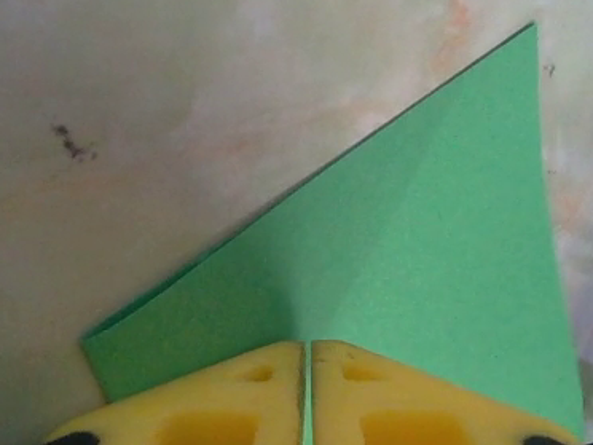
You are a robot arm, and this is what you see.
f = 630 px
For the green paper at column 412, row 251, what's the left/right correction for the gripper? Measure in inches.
right by 0.7 in
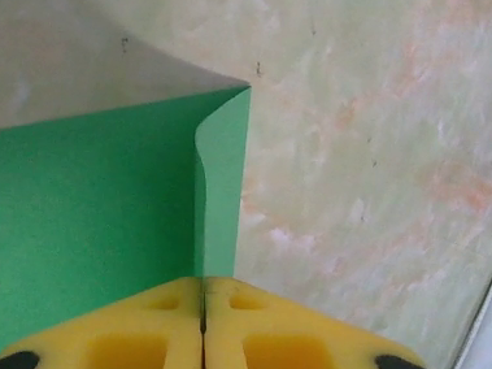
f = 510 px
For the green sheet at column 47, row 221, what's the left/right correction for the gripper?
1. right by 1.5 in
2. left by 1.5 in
2
